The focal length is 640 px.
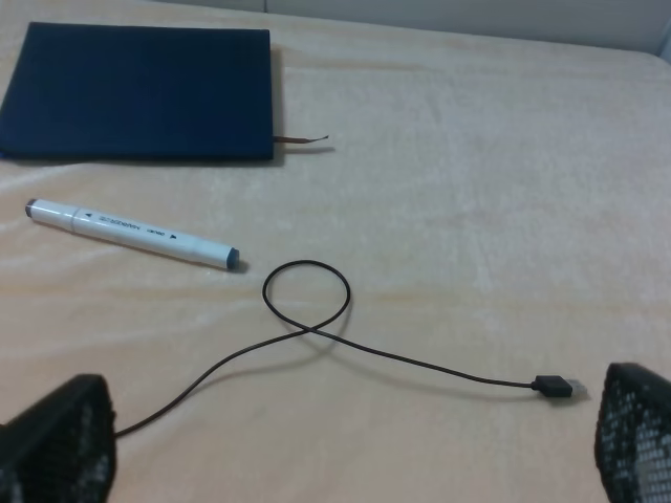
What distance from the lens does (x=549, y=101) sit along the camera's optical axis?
595 mm

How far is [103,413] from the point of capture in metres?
0.107

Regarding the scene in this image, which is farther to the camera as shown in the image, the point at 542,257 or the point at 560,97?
the point at 560,97

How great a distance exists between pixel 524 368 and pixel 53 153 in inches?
14.73

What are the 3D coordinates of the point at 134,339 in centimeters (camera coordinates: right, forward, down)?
(-12.6, 39.9, 5.4)

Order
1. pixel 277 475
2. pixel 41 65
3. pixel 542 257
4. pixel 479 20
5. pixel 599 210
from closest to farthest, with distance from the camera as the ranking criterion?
pixel 277 475
pixel 542 257
pixel 599 210
pixel 41 65
pixel 479 20

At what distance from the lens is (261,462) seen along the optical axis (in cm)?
35.6

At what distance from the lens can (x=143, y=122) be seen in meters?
0.515

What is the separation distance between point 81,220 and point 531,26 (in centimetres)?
47.7

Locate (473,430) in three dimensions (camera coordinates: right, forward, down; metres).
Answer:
(0.080, 0.379, 0.105)

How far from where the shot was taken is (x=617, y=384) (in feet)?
0.357

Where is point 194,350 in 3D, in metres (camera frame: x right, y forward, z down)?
(-0.089, 0.397, 0.061)

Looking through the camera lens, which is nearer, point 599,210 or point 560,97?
point 599,210

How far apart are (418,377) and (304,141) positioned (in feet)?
0.736

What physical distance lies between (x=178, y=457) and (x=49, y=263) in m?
0.167

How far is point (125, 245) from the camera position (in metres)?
0.444

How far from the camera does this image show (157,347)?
39.7 cm

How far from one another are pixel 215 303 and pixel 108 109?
0.685 ft

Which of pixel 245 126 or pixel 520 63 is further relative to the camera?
pixel 520 63

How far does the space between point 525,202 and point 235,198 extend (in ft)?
0.745

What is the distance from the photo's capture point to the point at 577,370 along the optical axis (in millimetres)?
412

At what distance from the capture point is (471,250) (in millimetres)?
469

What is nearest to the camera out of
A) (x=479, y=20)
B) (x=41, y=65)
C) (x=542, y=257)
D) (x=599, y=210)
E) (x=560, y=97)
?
(x=542, y=257)
